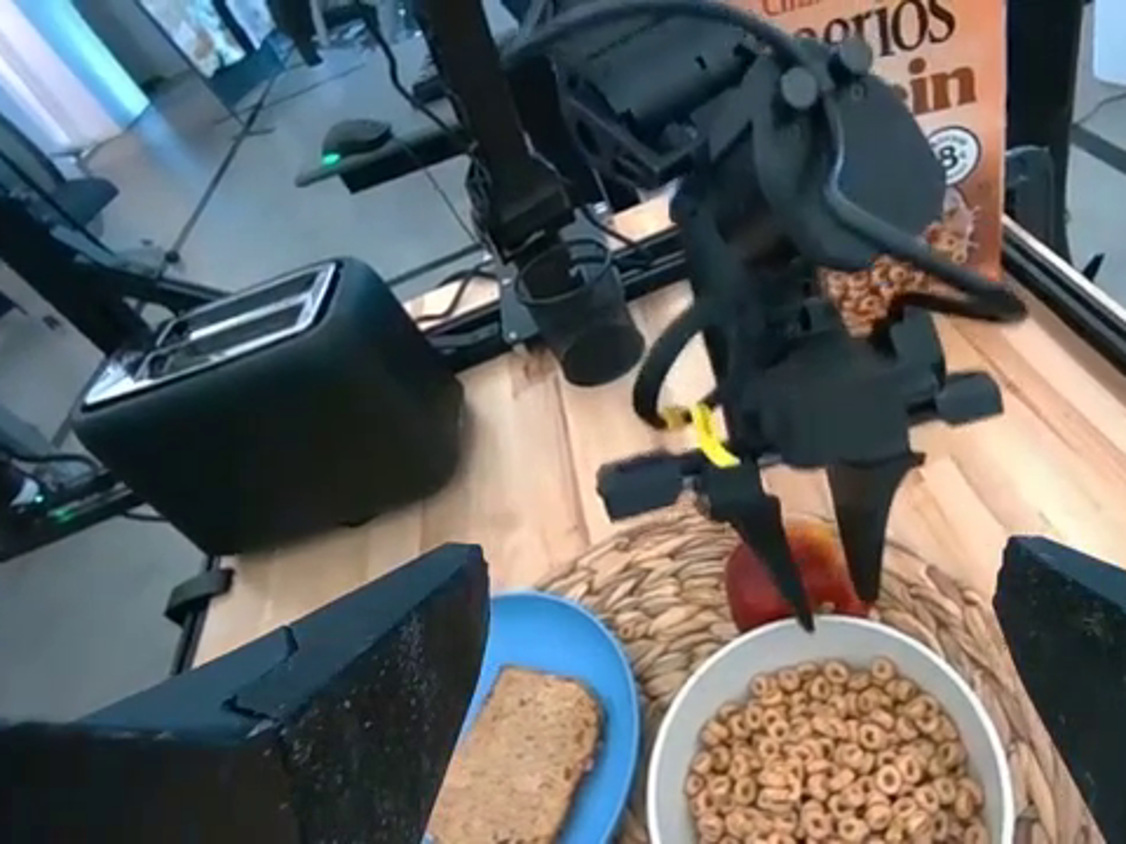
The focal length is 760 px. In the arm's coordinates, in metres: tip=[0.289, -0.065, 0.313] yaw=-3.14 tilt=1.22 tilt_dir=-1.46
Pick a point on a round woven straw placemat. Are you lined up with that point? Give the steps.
Round woven straw placemat: at (648, 577)
Going straight down, the gripper lands: below the image
Error right in the image ≈ -0.124 m
Error up in the image ≈ 0.241 m
Image right, in the arm's axes = (cos(yaw), sin(yaw)) = (cos(-3.14), sin(-3.14)) = (-1.000, -0.002)
Image up, in the arm's axes = (-sin(yaw), cos(yaw)) = (0.002, -1.000)
Move = error right · image right + error up · image up = -0.124 · (-1.000, -0.002) + 0.241 · (0.002, -1.000) = (0.124, -0.241) m
Target = tip + move = (0.289, -0.065) + (0.124, -0.241) = (0.413, -0.306) m
Length of the move = √(0.124² + (-0.241)²) = 0.271 m
Lined up (within 0.02 m)? 0.271 ≥ 0.02, so no
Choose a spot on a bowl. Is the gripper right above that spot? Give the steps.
Bowl: at (852, 641)
Going straight down, the gripper lands: below the image
Error right in the image ≈ 0.002 m
Error up in the image ≈ 0.136 m
Image right, in the arm's axes = (cos(yaw), sin(yaw)) = (cos(-3.14), sin(-3.14)) = (-1.000, -0.002)
Image up, in the arm's axes = (-sin(yaw), cos(yaw)) = (0.002, -1.000)
Move = error right · image right + error up · image up = 0.002 · (-1.000, -0.002) + 0.136 · (0.002, -1.000) = (-0.002, -0.136) m
Target = tip + move = (0.289, -0.065) + (-0.002, -0.136) = (0.287, -0.201) m
Length of the move = √((-0.002)² + (-0.136)²) = 0.136 m
Lined up (within 0.02 m)? 0.136 ≥ 0.02, so no
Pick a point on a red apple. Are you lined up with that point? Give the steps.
Red apple: at (758, 606)
Going straight down, the gripper lands: below the image
Error right in the image ≈ -0.042 m
Error up in the image ≈ 0.163 m
Image right, in the arm's axes = (cos(yaw), sin(yaw)) = (cos(-3.14), sin(-3.14)) = (-1.000, -0.002)
Image up, in the arm's axes = (-sin(yaw), cos(yaw)) = (0.002, -1.000)
Move = error right · image right + error up · image up = -0.042 · (-1.000, -0.002) + 0.163 · (0.002, -1.000) = (0.042, -0.163) m
Target = tip + move = (0.289, -0.065) + (0.042, -0.163) = (0.331, -0.228) m
Length of the move = √(0.042² + (-0.163)²) = 0.168 m
Lined up (within 0.02 m)? 0.168 ≥ 0.02, so no
